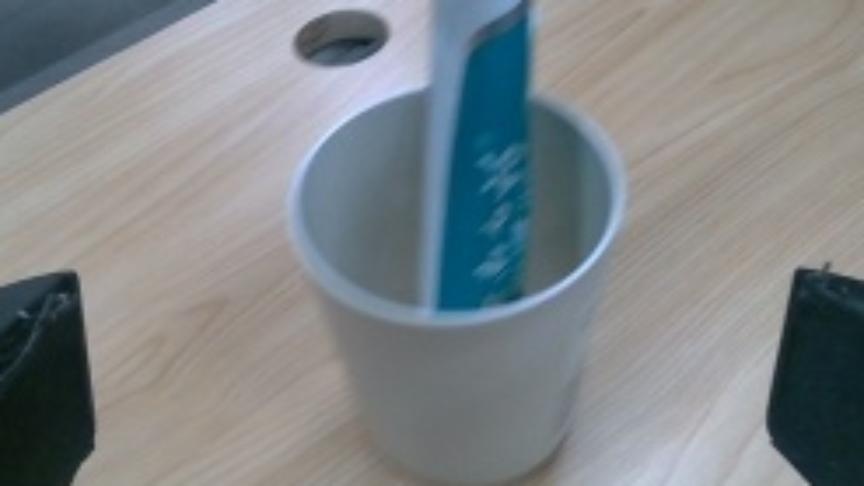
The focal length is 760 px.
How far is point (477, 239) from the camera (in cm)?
18.0
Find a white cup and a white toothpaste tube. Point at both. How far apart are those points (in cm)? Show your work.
White cup: at (463, 375), depth ≈ 17.6 cm
White toothpaste tube: at (463, 215), depth ≈ 17.8 cm
Gap across the image ≈ 3.7 cm
Depth gap = 17.8 - 17.6 = 0.2 cm
Straight-line distance = √(gap across the image² + depth gap²) = √(3.7² + 0.2²) = 3.7 cm
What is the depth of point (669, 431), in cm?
23.1
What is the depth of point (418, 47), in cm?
37.5
